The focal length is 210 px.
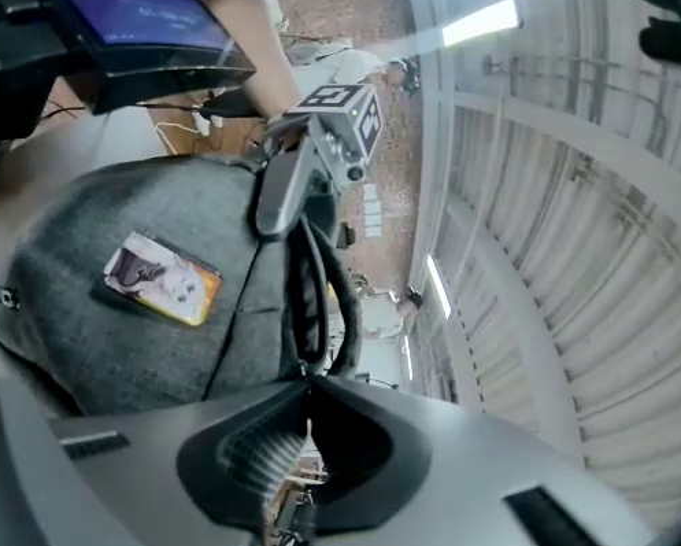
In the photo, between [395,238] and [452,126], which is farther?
[395,238]

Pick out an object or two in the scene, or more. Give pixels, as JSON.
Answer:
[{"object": "bag", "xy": [119, 332]}, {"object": "black zipper pull cord", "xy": [317, 365]}]

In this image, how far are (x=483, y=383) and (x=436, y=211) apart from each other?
8.947ft

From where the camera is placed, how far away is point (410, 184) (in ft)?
11.089

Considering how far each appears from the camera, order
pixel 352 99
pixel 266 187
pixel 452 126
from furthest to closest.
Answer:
pixel 452 126 > pixel 352 99 > pixel 266 187

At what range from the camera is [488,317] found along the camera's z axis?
2584 millimetres

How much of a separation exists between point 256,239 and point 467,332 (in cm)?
389.6

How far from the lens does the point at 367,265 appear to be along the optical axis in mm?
4777

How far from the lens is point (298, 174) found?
0.157 meters

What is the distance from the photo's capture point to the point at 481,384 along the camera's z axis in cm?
262.5

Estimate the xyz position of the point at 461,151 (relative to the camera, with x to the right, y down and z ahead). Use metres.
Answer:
(1.874, -1.797, 2.735)

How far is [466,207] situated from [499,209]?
736 millimetres

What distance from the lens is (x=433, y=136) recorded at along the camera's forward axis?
8.904 ft

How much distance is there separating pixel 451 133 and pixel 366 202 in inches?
69.32

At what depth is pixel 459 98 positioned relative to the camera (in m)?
1.868

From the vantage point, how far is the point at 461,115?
2.399 meters

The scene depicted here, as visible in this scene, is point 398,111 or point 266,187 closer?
point 266,187

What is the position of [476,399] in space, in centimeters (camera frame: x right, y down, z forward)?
(202.9, 182.8, 258.6)
